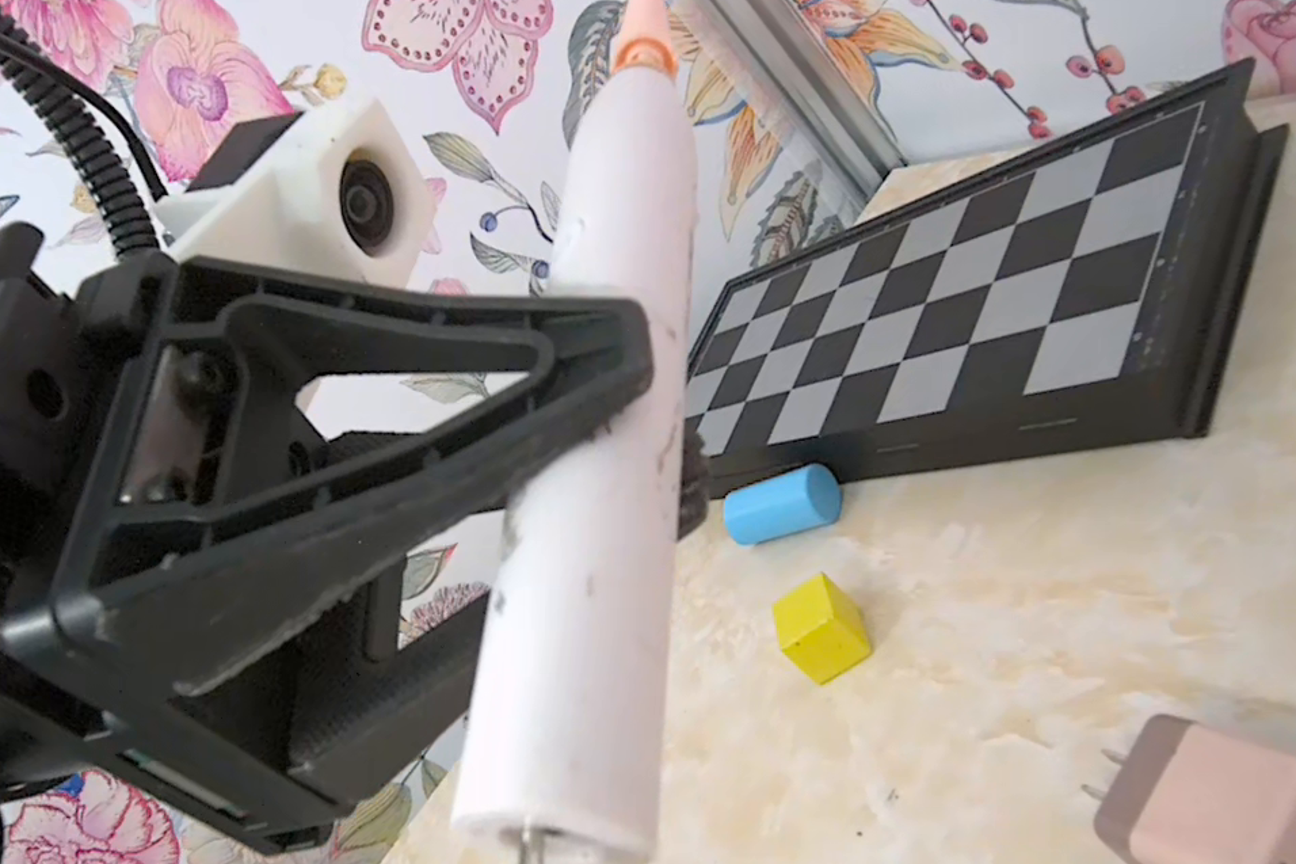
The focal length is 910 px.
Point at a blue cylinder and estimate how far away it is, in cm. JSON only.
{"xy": [784, 505], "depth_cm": 47.2}
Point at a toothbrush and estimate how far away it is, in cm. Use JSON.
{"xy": [557, 794], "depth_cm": 9.7}
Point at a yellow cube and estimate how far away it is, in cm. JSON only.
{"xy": [820, 619], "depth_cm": 39.6}
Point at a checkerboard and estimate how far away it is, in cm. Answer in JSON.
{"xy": [1018, 319], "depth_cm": 39.5}
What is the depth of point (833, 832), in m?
0.366
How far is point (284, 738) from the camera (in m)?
0.143
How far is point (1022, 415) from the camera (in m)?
0.376
